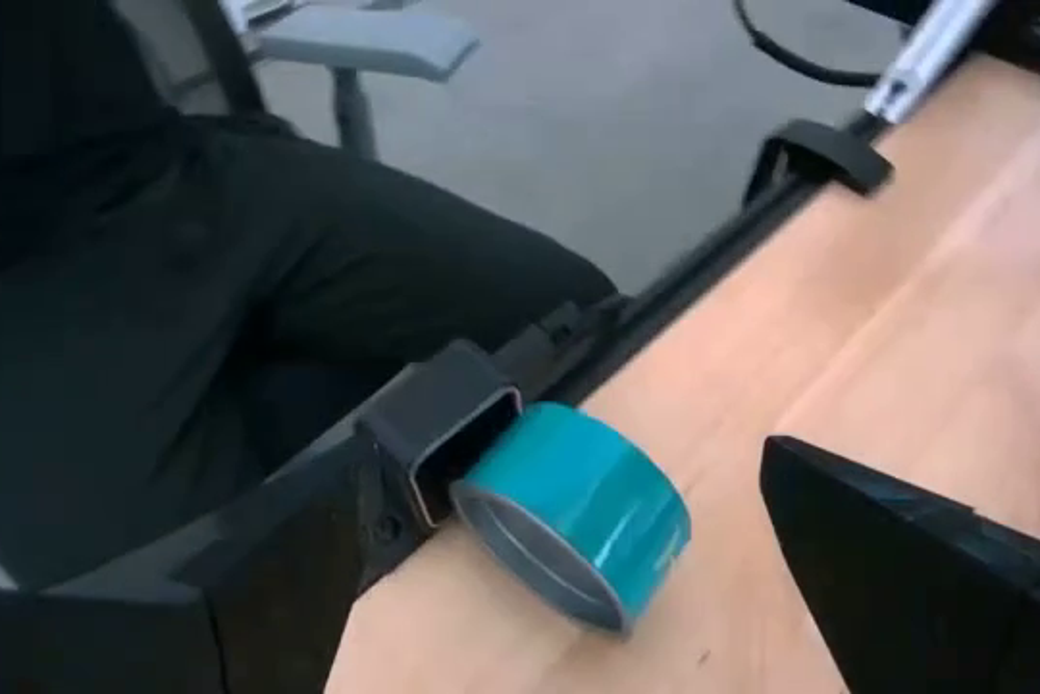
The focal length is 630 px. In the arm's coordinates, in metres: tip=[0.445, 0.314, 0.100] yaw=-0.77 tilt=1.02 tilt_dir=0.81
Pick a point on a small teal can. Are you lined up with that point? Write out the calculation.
Small teal can: pixel (567, 500)
Spot straight below the gripper: (555, 625)
Error right in the picture ≈ 0.001 m
Error up in the picture ≈ 0.018 m
Picture right, in the arm's axes = (cos(yaw), sin(yaw)) = (cos(-0.77), sin(-0.77)) = (0.718, -0.696)
Picture up, in the arm's axes = (-sin(yaw), cos(yaw)) = (0.696, 0.718)
Move = error right × picture right + error up × picture up = 0.001 × (0.718, -0.696) + 0.018 × (0.696, 0.718) = (0.013, 0.012) m
Target = tip + move = (0.445, 0.314) + (0.013, 0.012) = (0.458, 0.326) m
Distance to move = √(0.013² + 0.012²) = 0.018 m
Lined up (within 0.02 m)? 0.018 < 0.02, so yes
